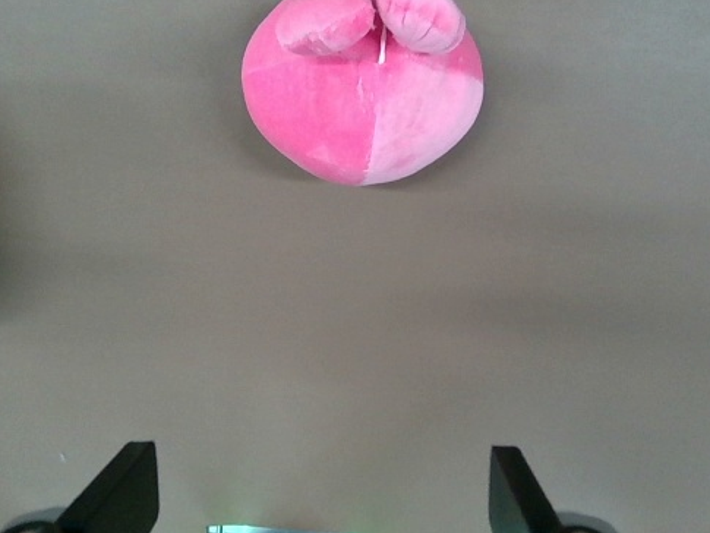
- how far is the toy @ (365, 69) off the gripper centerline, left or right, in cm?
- 1.2 cm to the right
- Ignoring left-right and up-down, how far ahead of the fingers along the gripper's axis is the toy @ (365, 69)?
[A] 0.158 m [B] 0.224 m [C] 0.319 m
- [B]
